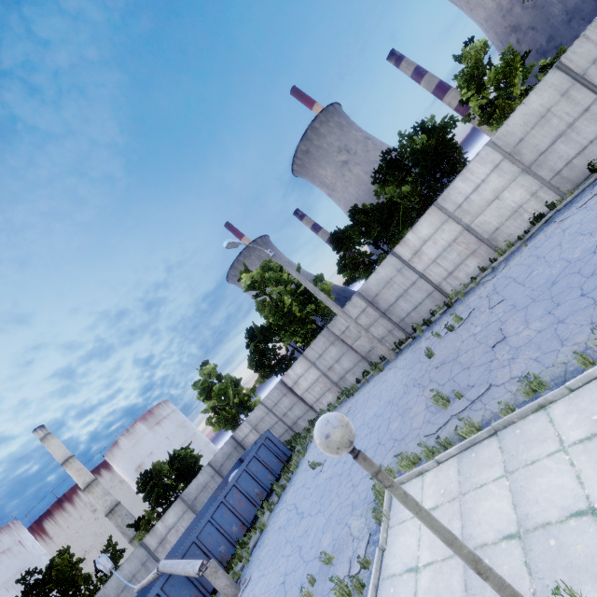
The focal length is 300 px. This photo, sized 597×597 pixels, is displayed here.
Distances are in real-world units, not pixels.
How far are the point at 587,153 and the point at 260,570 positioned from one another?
19246mm

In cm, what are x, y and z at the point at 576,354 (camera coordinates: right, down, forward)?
(482, 96, 519)

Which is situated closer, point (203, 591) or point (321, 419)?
point (321, 419)

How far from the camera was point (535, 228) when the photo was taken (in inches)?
463

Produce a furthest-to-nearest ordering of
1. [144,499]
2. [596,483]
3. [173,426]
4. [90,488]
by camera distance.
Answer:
[173,426]
[90,488]
[144,499]
[596,483]

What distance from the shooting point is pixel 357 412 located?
1423cm

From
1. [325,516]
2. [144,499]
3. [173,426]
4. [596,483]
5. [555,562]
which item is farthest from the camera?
[173,426]

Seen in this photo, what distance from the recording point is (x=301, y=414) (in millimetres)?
21141

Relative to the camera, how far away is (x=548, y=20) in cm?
6031

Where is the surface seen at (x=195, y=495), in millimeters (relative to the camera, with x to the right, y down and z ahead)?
(-7160, 13704, 20734)

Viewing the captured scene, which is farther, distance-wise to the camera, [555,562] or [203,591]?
[203,591]

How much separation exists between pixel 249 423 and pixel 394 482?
921 inches

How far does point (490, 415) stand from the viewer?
6.39m

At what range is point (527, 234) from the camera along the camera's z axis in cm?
1238

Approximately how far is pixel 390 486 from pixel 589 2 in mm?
93337

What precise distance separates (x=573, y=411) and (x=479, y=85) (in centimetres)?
1726

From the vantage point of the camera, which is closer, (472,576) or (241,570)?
(472,576)

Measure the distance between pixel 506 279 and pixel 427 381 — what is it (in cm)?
482

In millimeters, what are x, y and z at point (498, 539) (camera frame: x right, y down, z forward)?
(2914, 3512, 4348)

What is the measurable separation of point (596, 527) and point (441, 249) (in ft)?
40.1

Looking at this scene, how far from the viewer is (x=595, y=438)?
4.23 meters

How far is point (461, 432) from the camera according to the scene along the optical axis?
641 centimetres

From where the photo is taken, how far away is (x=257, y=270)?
69.2ft
